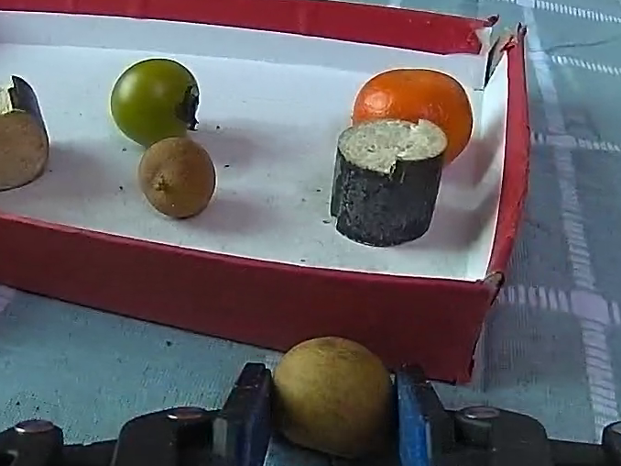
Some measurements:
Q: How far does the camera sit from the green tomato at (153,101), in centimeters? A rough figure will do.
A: 25 centimeters
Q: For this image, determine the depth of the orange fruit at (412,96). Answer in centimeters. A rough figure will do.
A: 24 centimeters
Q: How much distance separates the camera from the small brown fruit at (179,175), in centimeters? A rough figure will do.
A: 22 centimeters
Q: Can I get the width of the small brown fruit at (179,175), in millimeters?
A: 25 millimeters
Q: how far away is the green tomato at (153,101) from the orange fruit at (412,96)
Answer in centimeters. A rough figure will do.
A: 10 centimeters
